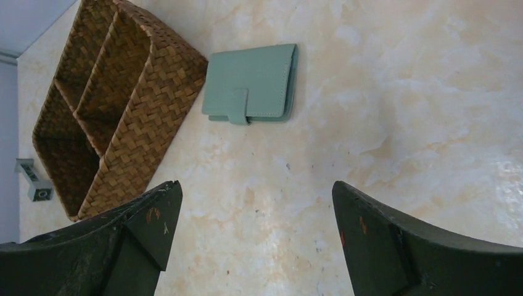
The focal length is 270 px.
what sideways move puts the gripper in line with the sage-green card holder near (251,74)? Use centimetres. left: 0.6 cm
In gripper-forward terms, how far away is the sage-green card holder from the tips? Use centimetres. approx. 15.5 cm
